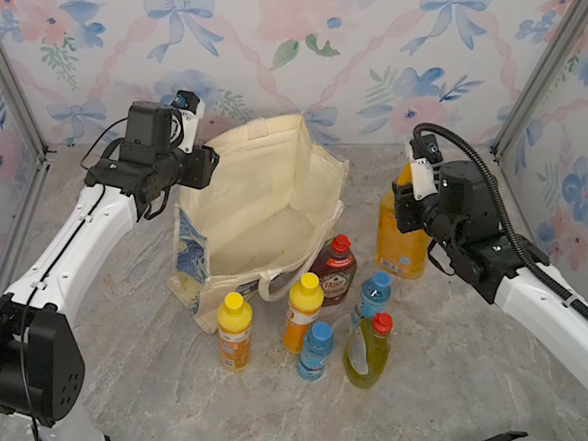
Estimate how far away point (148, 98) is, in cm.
115.8
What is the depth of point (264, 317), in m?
0.949
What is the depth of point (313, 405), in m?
0.845
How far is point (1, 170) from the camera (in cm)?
110.6
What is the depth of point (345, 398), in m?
0.854
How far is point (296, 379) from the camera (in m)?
0.874
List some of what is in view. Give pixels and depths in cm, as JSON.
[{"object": "dark red soap bottle", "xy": [335, 272], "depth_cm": 87.2}, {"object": "green soap bottle red cap", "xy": [367, 352], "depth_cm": 78.2}]
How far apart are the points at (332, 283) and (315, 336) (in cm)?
15.9
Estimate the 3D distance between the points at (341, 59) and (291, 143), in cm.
28.6
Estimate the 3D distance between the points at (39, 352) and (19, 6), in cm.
79.3
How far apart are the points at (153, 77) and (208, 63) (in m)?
0.135
